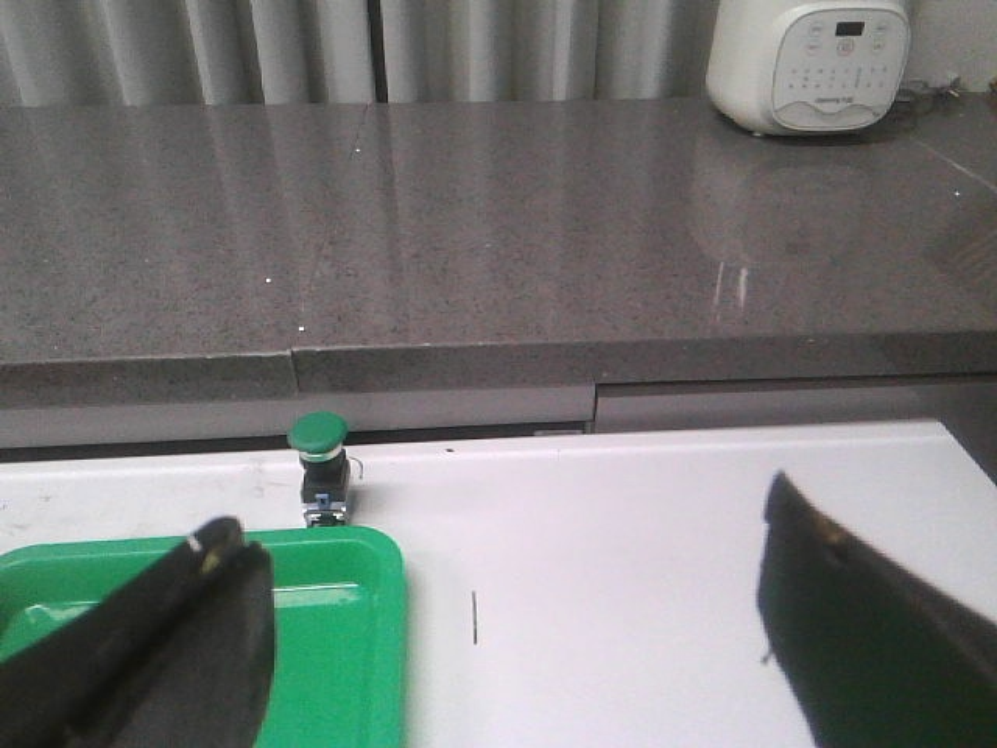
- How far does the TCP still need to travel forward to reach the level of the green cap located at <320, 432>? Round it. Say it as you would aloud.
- fourteen inches
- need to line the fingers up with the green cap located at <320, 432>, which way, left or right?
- left
